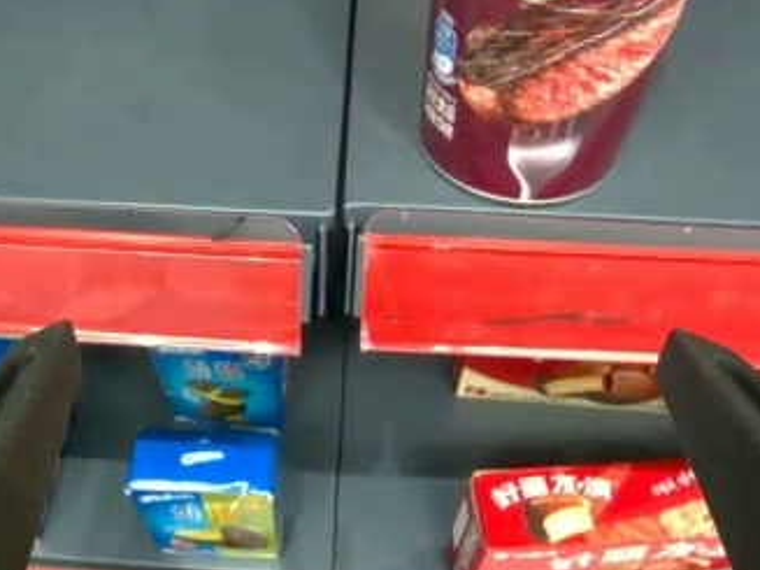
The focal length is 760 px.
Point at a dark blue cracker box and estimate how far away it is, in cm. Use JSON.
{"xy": [201, 480], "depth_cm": 47.2}
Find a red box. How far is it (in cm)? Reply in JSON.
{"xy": [584, 526], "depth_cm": 47.6}
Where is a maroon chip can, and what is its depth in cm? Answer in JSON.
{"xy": [551, 24], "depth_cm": 18.4}
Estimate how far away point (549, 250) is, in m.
0.228
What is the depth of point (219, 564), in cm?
56.3
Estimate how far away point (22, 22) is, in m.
0.289
